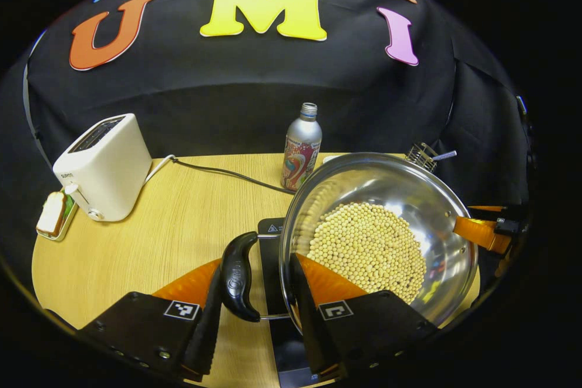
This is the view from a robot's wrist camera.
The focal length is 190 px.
To stop the toaster from being pushed sideways into the bottle at (x=303, y=133), which side of the toaster should a stopper go on, right or left, as the camera sees it?
right

If a spotlight sweeping sideways lit the toaster first and then the bottle at (x=303, y=133), which way was it moving, left or right?
right

